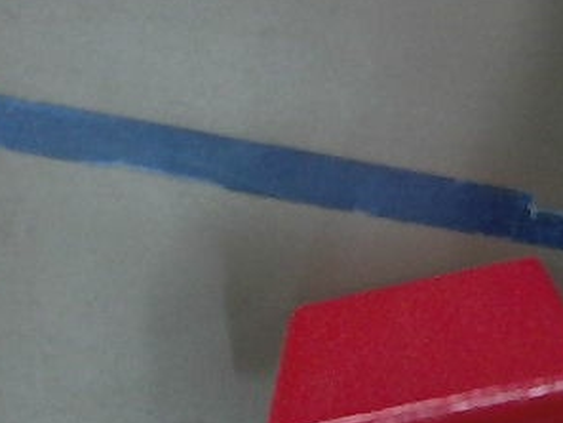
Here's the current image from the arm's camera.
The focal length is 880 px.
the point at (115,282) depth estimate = 6.8 inches
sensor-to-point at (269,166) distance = 6.4 inches
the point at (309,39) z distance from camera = 6.1 inches
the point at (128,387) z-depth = 7.1 inches
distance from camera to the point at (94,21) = 6.3 inches
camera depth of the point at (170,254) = 6.7 inches
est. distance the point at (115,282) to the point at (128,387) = 0.9 inches
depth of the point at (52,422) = 7.2 inches
